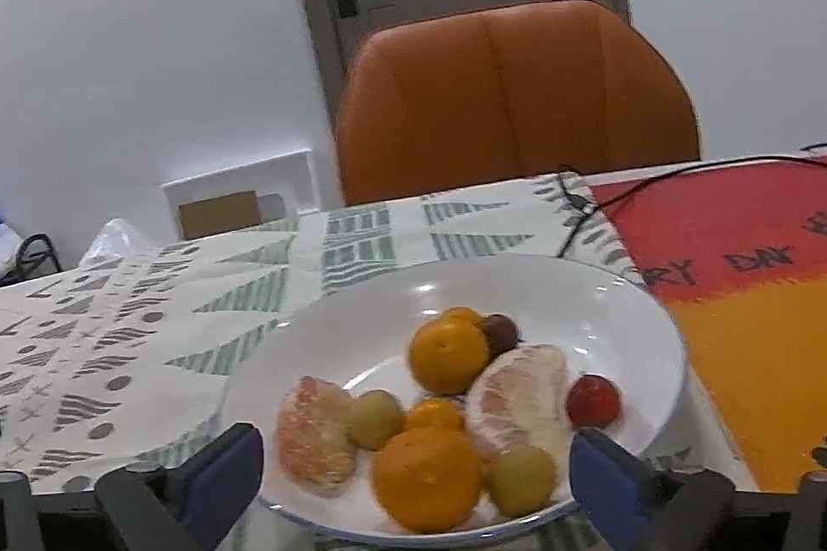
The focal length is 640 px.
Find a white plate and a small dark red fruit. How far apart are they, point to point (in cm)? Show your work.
White plate: at (610, 329), depth: about 29.3 cm
Small dark red fruit: at (591, 403), depth: about 25.3 cm
Difference in the image plane: about 3.4 cm
Depth difference = 29.3 - 25.3 = 4.0 cm
Total distance = sqrt(difference in the image plane^2 + depth difference^2) = sqrt(3.4^2 + 4.0^2) = 5.2 cm
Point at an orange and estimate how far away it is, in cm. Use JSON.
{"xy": [425, 476], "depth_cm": 21.5}
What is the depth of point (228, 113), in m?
1.71
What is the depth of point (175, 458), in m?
0.30
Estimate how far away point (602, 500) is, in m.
0.11
